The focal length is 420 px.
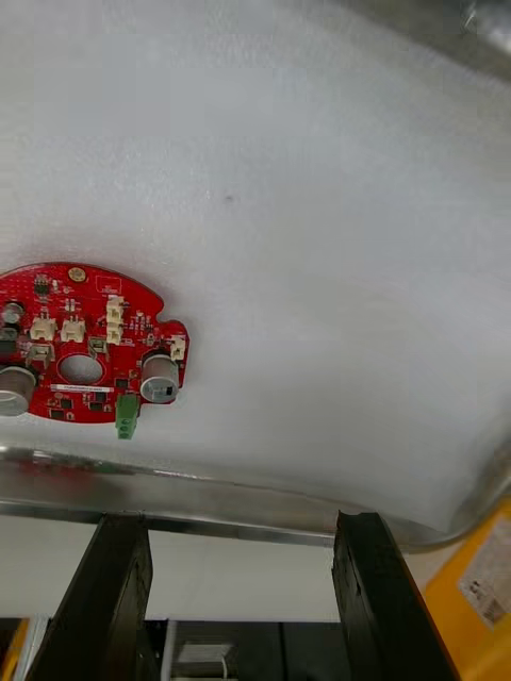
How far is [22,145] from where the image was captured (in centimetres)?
14.8

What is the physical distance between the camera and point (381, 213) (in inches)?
7.22

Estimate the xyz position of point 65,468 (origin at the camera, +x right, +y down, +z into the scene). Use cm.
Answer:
(-9.3, 7.2, 21.6)

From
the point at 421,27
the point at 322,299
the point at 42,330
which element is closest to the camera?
the point at 421,27

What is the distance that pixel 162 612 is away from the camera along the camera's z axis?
31.8 centimetres

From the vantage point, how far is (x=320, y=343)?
211 mm

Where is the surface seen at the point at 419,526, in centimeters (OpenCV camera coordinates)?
(11.7, 13.1, 27.7)

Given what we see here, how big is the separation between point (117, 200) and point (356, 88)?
0.331ft

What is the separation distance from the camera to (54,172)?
0.154m

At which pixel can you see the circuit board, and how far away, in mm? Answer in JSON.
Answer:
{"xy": [85, 358], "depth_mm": 184}

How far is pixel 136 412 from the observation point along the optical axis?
0.655ft

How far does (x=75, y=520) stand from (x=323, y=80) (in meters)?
0.224

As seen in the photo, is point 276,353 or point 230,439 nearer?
point 276,353

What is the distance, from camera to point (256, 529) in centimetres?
23.5

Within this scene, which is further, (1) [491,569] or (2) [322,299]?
(1) [491,569]

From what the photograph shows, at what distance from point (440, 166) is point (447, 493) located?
8.37 inches

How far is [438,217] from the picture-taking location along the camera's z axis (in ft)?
0.619

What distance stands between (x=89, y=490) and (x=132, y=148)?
16.4 cm
